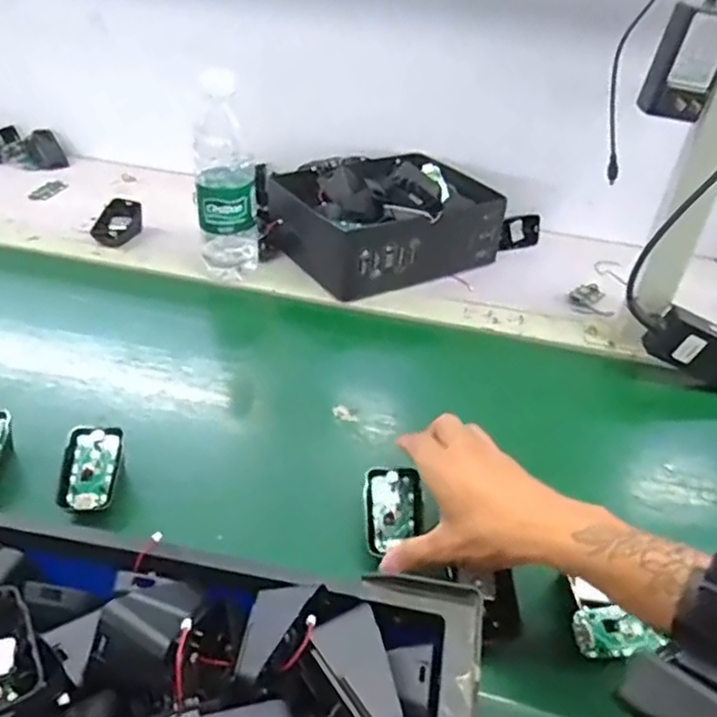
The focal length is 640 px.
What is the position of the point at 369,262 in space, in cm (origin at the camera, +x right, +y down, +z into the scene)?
(1.2, -10.8, 72.5)

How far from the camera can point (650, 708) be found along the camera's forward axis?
1.056 ft

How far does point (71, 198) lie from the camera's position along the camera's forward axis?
91.8 cm

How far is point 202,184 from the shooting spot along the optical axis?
2.399 ft

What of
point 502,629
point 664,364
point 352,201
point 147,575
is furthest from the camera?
point 352,201

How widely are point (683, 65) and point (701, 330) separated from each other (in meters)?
0.25

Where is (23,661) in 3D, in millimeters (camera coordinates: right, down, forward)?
(-160, 144, 306)

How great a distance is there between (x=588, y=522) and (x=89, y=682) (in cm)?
28.3

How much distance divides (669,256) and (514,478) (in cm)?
36.1

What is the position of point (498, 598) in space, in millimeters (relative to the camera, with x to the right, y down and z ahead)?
(97, 165, 443)

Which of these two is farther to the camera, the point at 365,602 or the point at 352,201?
the point at 352,201

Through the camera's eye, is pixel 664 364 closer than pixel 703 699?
No

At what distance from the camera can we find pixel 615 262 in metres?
0.86

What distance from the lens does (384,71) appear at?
896 millimetres

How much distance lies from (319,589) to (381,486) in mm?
154

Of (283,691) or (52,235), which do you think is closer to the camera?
(283,691)

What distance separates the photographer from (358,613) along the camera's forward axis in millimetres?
345

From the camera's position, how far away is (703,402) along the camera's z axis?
691 mm

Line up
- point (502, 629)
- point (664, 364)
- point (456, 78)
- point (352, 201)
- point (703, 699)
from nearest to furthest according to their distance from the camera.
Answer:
point (703, 699)
point (502, 629)
point (664, 364)
point (352, 201)
point (456, 78)

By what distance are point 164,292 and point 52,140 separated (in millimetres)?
438

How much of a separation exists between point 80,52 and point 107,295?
1.533 feet

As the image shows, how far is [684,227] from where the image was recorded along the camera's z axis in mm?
632

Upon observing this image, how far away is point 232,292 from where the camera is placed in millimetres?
747
